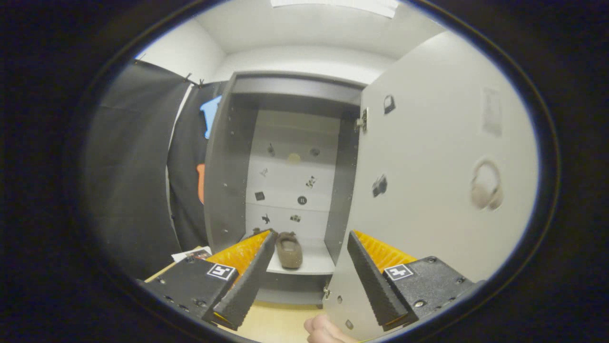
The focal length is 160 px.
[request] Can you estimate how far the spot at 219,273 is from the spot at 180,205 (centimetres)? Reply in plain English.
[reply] Looks like 105 centimeters.
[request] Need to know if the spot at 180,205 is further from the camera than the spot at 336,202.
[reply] Yes
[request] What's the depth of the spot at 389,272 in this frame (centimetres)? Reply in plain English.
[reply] The spot at 389,272 sits about 7 centimeters away.
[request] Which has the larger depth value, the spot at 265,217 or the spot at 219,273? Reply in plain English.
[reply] The spot at 265,217 is the more distant one.
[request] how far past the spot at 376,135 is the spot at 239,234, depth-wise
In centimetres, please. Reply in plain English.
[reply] Roughly 24 centimeters farther from the camera.
